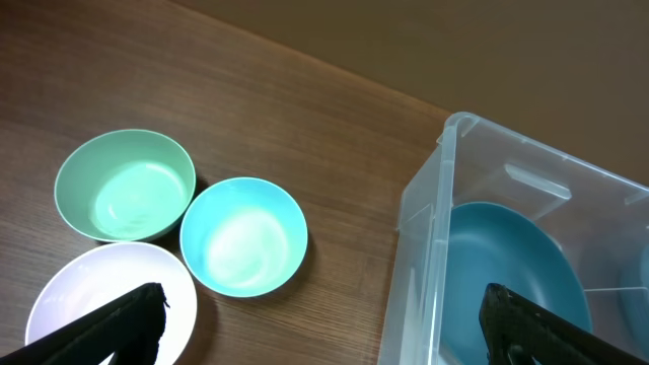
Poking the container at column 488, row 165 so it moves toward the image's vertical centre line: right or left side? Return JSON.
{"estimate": "right"}
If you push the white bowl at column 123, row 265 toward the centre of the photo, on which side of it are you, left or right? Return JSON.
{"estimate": "left"}
